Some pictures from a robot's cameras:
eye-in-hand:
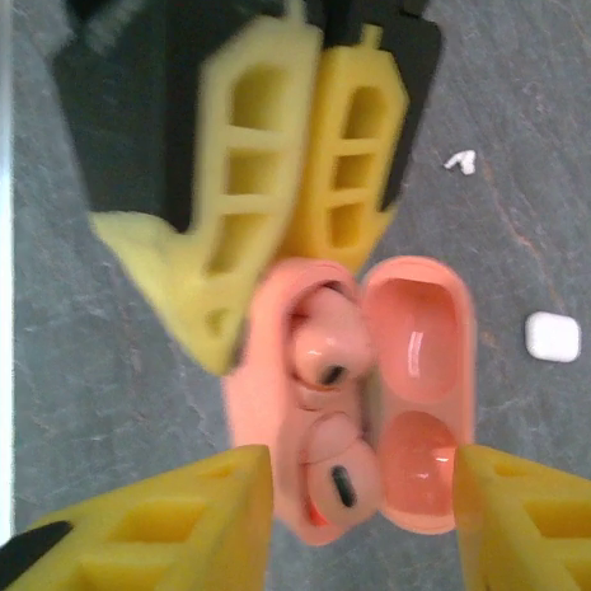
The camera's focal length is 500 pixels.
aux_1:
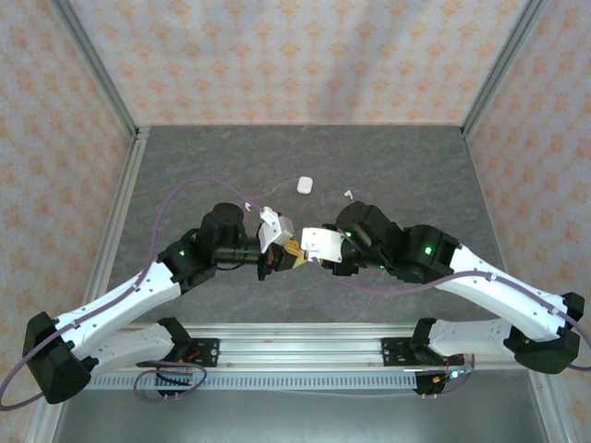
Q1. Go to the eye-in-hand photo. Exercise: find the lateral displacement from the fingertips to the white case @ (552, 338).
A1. 0.177 metres right

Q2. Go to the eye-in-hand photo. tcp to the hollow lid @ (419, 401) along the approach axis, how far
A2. 0.010 metres

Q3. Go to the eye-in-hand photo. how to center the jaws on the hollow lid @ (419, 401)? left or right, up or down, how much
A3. 0.011 metres right, 0.008 metres up

